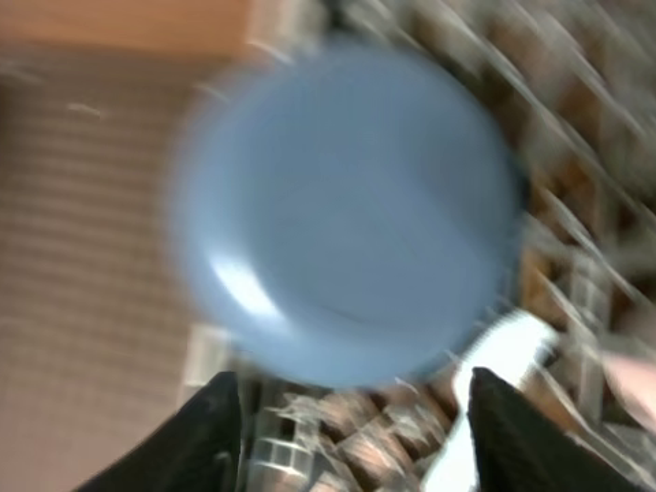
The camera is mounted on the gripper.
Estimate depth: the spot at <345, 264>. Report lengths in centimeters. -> Approximately 21.0 cm
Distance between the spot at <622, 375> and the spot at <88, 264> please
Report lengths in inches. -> Approximately 15.8 in
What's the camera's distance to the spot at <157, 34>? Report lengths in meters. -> Approximately 0.406 m
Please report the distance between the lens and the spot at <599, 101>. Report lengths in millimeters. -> Approximately 293 mm
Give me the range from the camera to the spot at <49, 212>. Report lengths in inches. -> Approximately 15.7 in
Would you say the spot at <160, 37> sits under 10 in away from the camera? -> No
